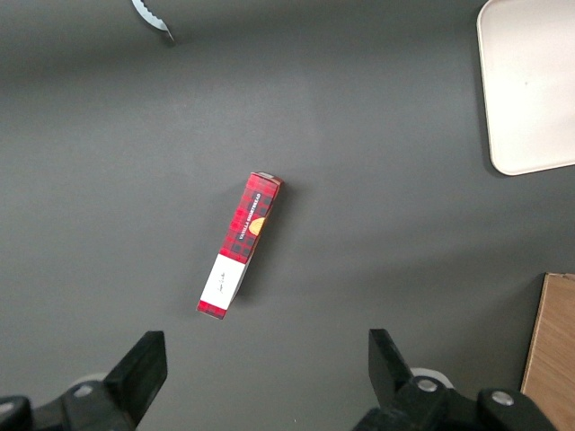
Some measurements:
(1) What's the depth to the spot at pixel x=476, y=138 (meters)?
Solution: 0.541 m.
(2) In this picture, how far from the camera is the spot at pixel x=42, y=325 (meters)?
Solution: 0.598 m.
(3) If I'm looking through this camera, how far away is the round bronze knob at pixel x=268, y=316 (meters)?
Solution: Not in view.
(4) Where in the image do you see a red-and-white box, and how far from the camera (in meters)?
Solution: x=240, y=245, 0.484 m
